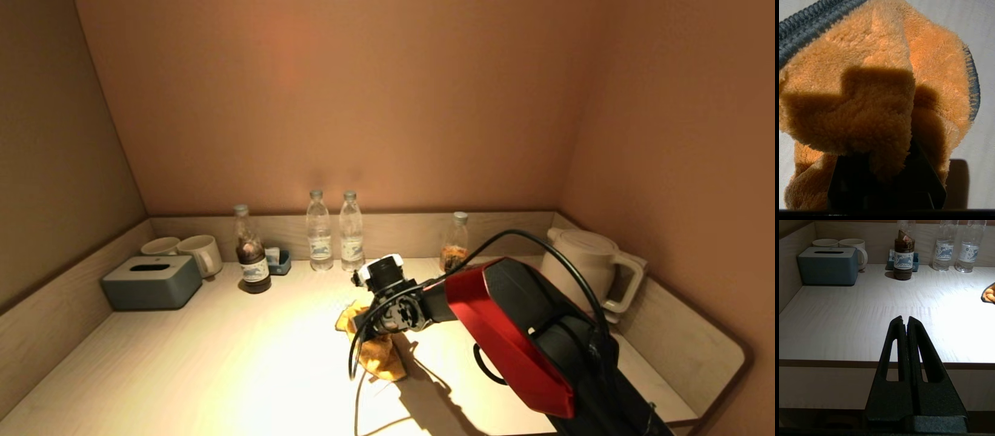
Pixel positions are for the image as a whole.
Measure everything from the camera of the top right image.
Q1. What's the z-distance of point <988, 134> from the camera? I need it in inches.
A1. It's roughly 5.5 in from the lens.

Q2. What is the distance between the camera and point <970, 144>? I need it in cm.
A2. 13.7 cm.

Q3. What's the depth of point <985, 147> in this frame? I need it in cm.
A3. It's about 13.8 cm away.

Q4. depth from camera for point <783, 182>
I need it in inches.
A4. Point <783, 182> sits about 4.9 in away.

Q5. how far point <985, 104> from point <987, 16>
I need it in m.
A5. Around 0.061 m, point to point.

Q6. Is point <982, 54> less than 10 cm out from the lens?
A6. no

